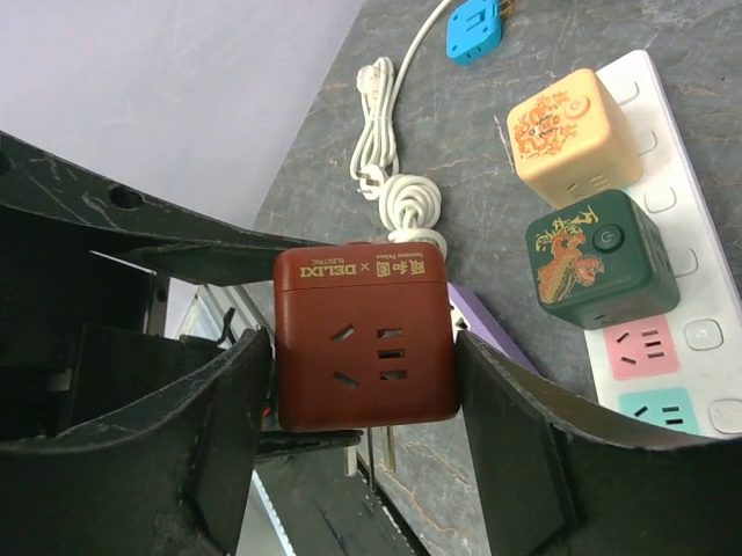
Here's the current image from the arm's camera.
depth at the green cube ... 223 millimeters
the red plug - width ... 54 millimeters
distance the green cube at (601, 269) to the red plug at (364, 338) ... 146 millimeters
